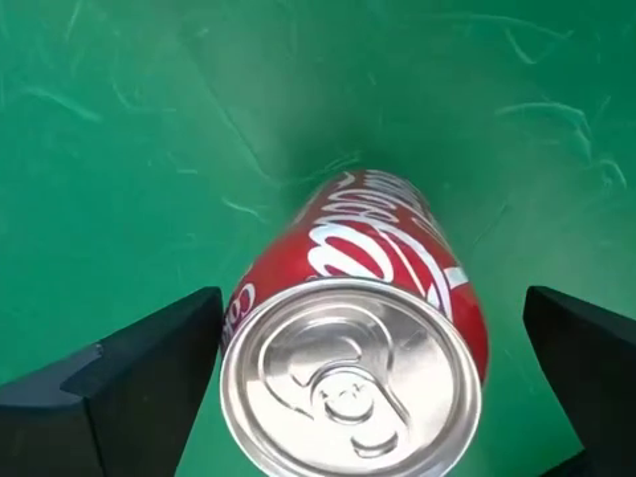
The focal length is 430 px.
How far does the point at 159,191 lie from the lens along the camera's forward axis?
8.49 inches

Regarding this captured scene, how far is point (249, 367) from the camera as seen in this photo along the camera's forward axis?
94 millimetres

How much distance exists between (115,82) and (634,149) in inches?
9.27

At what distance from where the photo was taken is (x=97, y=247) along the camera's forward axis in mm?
229

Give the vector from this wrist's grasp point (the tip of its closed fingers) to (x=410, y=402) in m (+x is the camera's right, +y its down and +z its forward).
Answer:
(0.003, 0.017, -0.016)

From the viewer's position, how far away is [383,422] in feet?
0.304

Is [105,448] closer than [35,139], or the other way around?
[105,448]

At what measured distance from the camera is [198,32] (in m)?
0.193

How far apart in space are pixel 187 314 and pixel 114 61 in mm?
162

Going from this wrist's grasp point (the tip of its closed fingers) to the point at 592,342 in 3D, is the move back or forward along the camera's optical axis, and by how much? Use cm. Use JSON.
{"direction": "back", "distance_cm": 2.9}

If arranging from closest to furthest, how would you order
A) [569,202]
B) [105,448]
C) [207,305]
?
1. [105,448]
2. [207,305]
3. [569,202]

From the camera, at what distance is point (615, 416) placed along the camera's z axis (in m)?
0.075

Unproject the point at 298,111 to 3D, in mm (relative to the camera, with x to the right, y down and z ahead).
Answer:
(-8, -57, 196)

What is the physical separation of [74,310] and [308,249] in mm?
200

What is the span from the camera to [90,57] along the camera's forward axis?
20.3 cm

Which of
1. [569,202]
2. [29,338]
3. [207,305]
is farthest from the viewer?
[29,338]

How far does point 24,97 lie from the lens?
0.698 ft

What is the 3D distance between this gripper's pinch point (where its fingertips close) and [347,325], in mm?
22

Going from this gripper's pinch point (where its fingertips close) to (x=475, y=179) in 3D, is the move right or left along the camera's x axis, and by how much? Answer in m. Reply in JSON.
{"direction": "right", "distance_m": 0.054}

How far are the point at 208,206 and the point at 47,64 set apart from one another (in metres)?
0.098

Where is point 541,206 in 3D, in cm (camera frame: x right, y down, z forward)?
(10.3, -1.5, 19.2)

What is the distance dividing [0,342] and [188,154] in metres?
0.162

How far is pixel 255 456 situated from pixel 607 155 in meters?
0.186

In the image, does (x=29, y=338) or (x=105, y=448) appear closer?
(x=105, y=448)

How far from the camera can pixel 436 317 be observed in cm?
8.7

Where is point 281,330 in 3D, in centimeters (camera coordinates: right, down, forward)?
(-0.7, 1.9, 9.1)

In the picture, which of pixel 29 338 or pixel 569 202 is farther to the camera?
pixel 29 338
